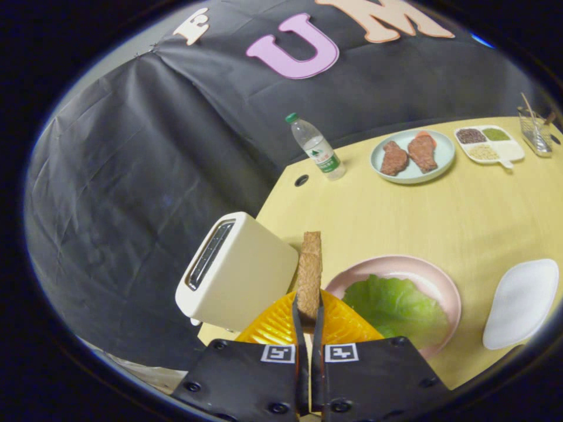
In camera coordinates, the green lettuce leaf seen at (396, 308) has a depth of 0.172 m.
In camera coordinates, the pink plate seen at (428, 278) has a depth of 0.173 m.
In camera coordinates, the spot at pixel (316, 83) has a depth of 0.485 m.
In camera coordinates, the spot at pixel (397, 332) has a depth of 0.149 m.
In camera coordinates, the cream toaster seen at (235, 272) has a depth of 0.261 m.
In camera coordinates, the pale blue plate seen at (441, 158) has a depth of 0.283 m.
